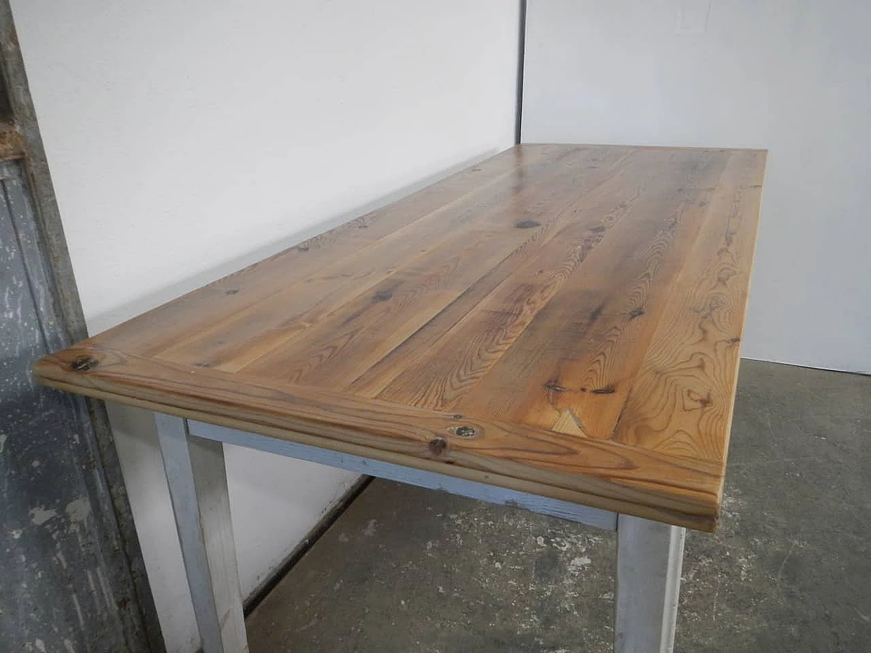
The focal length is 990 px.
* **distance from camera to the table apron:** 1.33 metres
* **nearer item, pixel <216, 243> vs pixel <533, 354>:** pixel <533, 354>
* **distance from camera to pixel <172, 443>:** 1.51 metres
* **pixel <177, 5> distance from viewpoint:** 1.66 metres
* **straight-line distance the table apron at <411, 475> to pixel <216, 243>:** 0.73 metres
